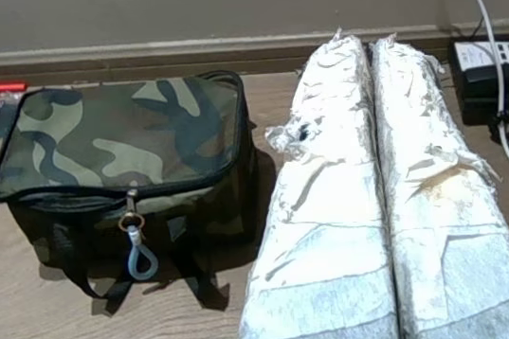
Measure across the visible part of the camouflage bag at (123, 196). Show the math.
True size ≈ 28.4 cm
Opposite edges: (120, 85), (127, 291)
Size in the image = √((127 − 120)² + (291 − 85)²) = 206 px
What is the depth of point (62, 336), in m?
0.79
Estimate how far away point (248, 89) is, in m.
1.10
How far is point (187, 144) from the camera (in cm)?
78.2
